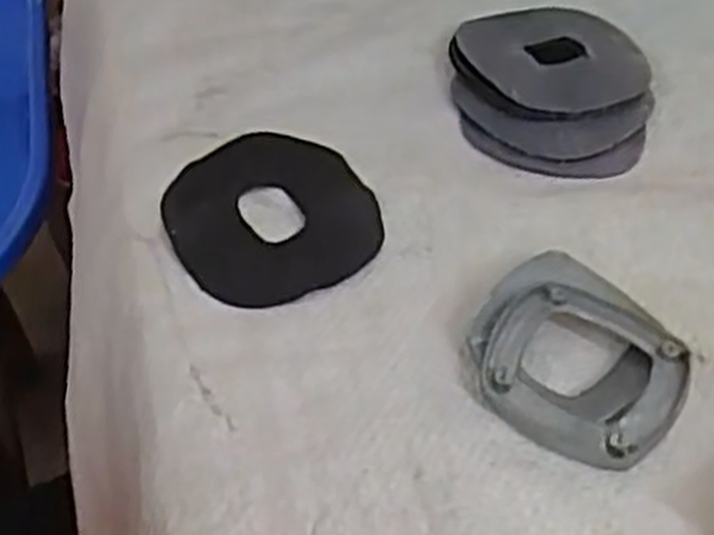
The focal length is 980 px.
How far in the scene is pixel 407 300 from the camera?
1.166 ft

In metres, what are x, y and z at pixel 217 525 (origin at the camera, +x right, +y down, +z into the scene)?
(-0.041, 0.074, 0.296)

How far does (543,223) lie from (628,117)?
0.082 m

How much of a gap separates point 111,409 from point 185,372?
3.9 centimetres

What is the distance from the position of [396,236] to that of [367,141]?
53 millimetres

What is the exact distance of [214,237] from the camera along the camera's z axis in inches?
14.36

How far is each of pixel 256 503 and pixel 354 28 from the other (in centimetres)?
25.3

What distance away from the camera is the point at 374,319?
0.350 m

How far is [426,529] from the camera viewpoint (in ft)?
0.980

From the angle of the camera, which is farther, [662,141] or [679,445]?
[662,141]

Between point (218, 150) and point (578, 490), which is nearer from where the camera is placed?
point (578, 490)

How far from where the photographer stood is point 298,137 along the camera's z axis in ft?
1.330

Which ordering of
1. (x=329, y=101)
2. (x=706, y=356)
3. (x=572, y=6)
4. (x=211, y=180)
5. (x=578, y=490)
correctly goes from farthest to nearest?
(x=572, y=6) > (x=329, y=101) > (x=211, y=180) > (x=706, y=356) > (x=578, y=490)

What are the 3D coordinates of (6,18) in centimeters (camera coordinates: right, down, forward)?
(-30.7, -21.8, 83.7)

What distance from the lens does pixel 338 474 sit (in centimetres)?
30.8

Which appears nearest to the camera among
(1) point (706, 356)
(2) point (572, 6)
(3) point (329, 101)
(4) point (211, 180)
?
(1) point (706, 356)

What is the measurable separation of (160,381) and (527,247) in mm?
141

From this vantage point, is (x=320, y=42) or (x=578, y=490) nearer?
(x=578, y=490)

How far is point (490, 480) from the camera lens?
30.9cm

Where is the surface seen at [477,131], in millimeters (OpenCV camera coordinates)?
(51, -58, 412)

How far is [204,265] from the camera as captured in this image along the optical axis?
0.356 metres

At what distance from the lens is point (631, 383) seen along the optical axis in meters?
0.326

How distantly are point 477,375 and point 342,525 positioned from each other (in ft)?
0.227
